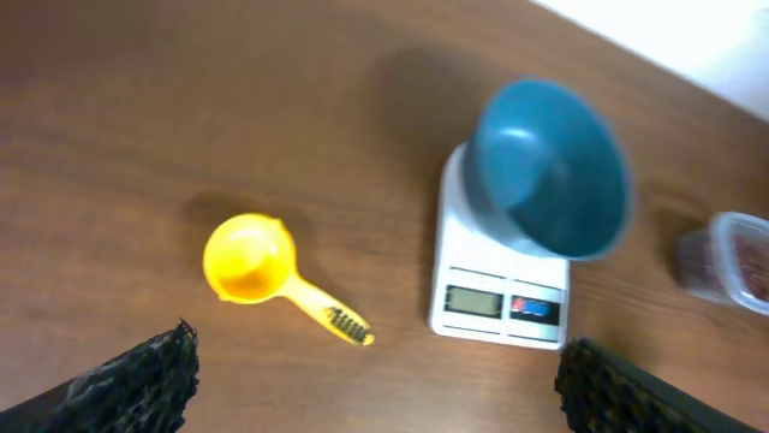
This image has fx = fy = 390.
How far are the fingers' ends from the scale at (x=500, y=288), in centimeters?
Answer:
Looks like 31.1cm.
Find: distance between gripper tips and the yellow scoop at (x=249, y=256). (in centimeters)
Answer:
23.9cm away.
